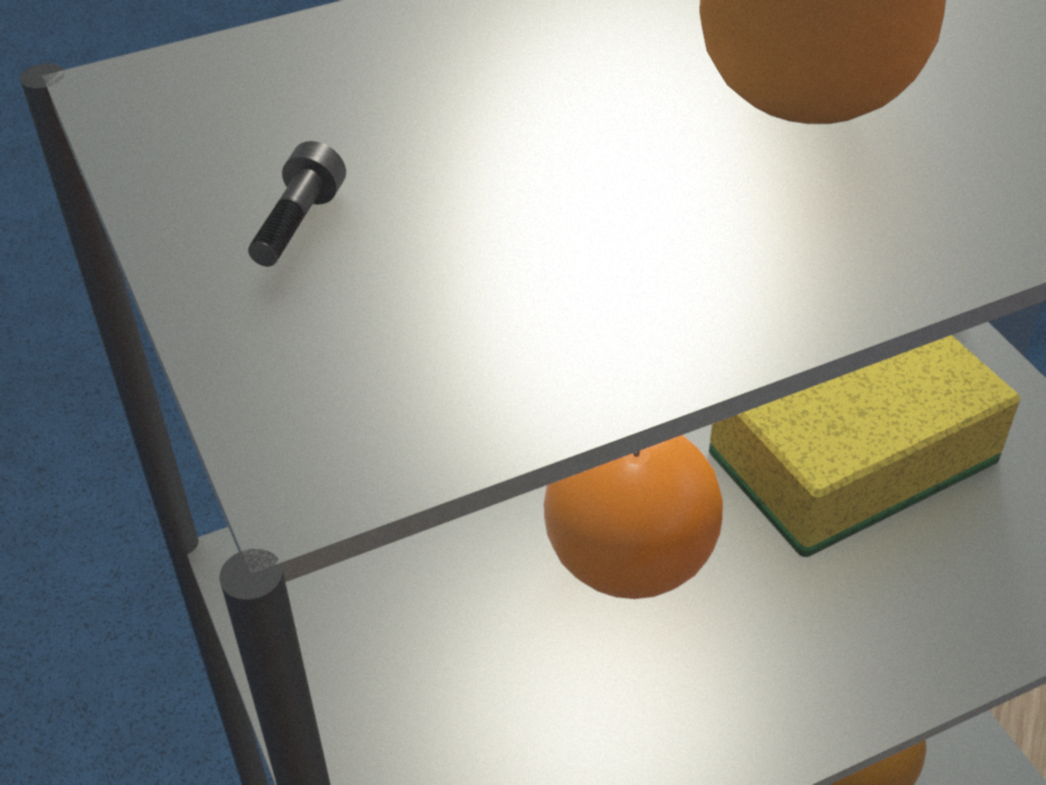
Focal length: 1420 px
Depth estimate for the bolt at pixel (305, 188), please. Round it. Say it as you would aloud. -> Thirty-six centimetres.
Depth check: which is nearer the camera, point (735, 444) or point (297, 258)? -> Point (297, 258).
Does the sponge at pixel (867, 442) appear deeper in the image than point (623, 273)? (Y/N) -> Y.
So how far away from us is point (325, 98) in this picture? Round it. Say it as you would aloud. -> Forty-one centimetres.
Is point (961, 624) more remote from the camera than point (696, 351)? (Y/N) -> Y.
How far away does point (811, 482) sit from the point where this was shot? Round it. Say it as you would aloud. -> Fifty-four centimetres.
